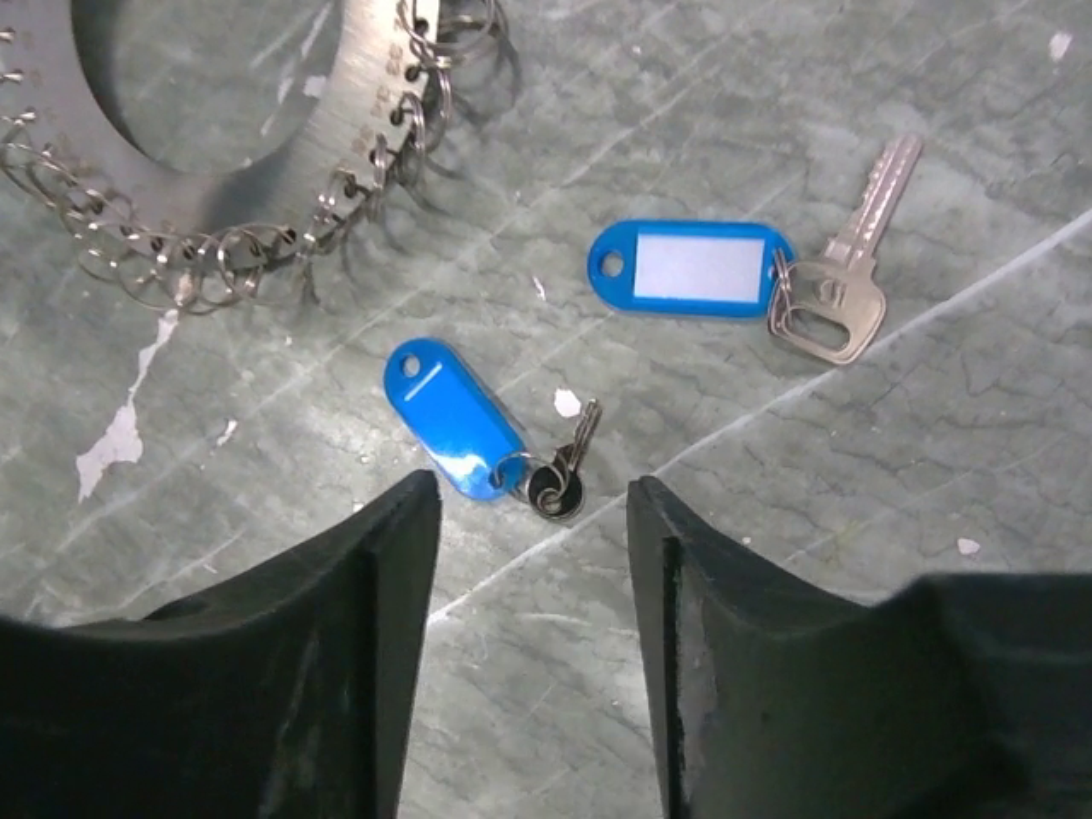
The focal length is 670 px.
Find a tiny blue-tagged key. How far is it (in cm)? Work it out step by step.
Pixel: (650, 265)
Edge pixels: (587, 266), (775, 271)
Span in the image = √((775 - 587)² + (271 - 266)²) = 188 px
Actual span ≈ 4.4 cm
Depth = focal length · actual span / span in the image = 670 · 4.4 / 188 = 15.7 cm
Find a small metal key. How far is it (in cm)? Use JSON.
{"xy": [831, 289], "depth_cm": 15.1}
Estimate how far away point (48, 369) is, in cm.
21.7
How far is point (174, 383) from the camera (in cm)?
20.4
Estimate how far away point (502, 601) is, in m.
0.18
